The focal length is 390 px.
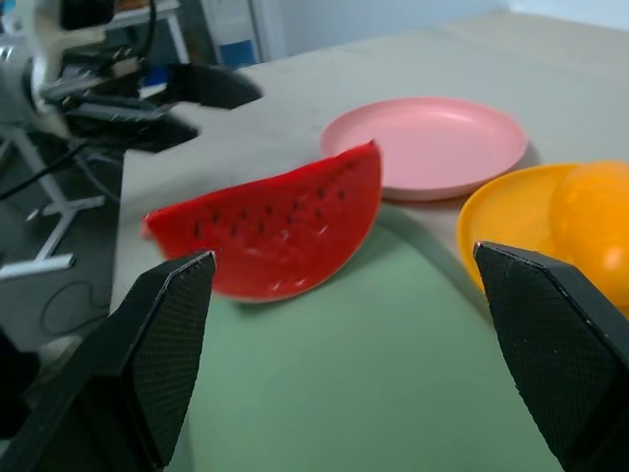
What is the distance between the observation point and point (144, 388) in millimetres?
61

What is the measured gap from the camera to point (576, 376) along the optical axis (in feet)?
0.213

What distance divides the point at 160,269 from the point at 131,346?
0.023 meters

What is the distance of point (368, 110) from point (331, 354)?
32.4 cm

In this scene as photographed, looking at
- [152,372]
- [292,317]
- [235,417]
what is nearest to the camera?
[152,372]

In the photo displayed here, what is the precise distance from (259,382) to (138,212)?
23.7 centimetres

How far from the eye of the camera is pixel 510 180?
31.3 cm

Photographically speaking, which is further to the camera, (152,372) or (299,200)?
(299,200)

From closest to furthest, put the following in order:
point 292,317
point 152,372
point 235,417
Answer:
1. point 152,372
2. point 235,417
3. point 292,317

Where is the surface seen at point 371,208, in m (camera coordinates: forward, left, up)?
(0.266, -0.043, 0.018)

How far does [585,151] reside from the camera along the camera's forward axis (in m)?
0.348

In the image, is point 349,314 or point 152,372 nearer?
point 152,372

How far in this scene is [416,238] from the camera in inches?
11.38

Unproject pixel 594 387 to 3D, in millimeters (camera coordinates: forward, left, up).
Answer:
(61, -45, -24)

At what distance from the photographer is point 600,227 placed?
21.9 cm

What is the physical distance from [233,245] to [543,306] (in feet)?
0.604

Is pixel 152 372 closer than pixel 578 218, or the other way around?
pixel 152 372

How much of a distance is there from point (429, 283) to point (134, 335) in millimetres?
221

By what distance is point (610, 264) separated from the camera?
0.208 m

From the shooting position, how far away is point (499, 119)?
391mm

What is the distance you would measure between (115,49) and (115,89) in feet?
0.085

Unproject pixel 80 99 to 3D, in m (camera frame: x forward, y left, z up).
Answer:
(0.226, 0.135, 0.080)

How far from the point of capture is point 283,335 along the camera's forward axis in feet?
0.782
